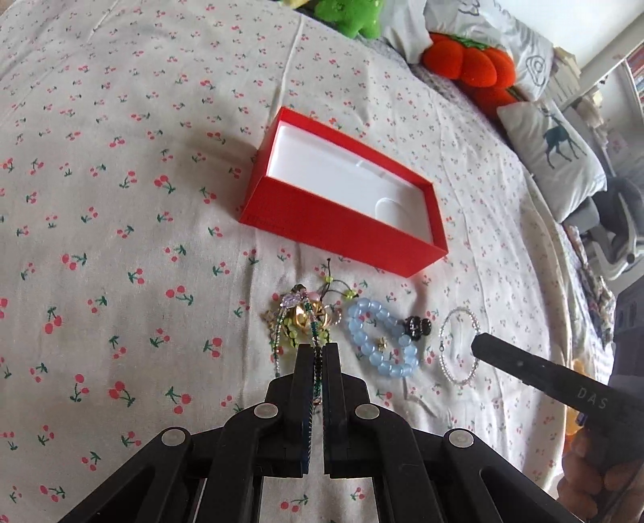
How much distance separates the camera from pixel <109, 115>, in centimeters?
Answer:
19.0 cm
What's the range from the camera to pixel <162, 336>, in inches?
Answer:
6.4 in
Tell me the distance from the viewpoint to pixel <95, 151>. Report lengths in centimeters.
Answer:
17.3 cm
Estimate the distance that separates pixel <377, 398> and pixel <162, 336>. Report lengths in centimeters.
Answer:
16.5 cm
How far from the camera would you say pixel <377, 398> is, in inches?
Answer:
8.5 in
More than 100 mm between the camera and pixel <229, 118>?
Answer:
yes
